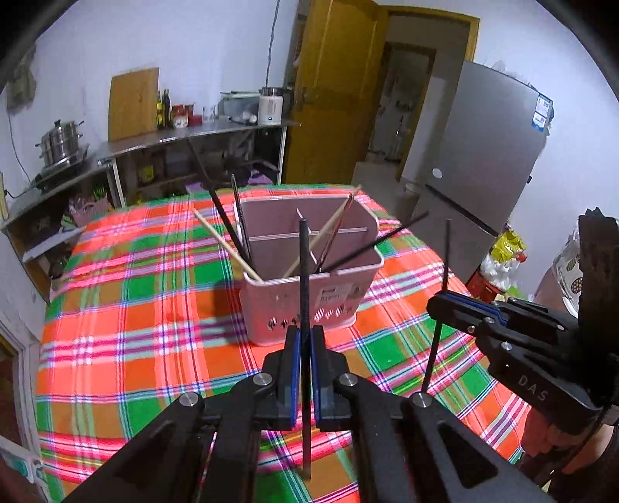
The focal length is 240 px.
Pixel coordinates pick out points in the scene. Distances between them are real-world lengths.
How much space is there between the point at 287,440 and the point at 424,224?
4.243ft

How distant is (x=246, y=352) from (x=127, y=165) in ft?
4.748

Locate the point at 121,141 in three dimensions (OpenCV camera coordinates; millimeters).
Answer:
(-1067, -746, 900)

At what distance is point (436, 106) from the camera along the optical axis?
2.038m

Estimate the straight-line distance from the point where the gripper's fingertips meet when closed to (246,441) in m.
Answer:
0.081

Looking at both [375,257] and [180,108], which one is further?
[180,108]

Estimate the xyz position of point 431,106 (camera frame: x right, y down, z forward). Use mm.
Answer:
(1520, -2003, 2088)

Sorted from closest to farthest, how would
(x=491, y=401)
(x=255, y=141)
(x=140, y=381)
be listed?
(x=140, y=381) → (x=491, y=401) → (x=255, y=141)

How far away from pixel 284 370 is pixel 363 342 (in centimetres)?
23.6

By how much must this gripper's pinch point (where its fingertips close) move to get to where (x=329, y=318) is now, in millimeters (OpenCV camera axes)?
(29, 24, 162)

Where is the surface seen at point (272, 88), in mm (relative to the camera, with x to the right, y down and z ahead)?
(-198, -1055, 1065)

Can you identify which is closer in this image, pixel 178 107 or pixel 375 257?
pixel 375 257

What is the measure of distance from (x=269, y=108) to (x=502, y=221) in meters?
1.389

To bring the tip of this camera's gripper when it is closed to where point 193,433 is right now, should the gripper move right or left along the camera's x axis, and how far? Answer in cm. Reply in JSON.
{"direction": "left", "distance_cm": 3.3}

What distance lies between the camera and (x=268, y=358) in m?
0.096

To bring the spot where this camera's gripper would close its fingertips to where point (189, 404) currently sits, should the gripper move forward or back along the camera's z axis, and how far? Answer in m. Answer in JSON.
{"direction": "back", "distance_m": 0.068}

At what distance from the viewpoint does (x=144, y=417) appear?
0.577ft

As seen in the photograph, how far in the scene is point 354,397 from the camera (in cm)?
7.2

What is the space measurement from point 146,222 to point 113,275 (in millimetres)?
172

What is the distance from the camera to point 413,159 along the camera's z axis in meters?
2.648

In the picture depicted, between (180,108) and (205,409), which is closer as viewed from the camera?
(205,409)

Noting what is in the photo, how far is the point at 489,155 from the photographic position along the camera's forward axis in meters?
0.771

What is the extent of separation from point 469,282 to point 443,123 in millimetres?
2121

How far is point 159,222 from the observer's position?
42.2 centimetres

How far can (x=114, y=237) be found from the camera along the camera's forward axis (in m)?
0.365

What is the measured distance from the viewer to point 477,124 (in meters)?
0.739

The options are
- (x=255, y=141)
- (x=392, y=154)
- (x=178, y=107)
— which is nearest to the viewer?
(x=178, y=107)
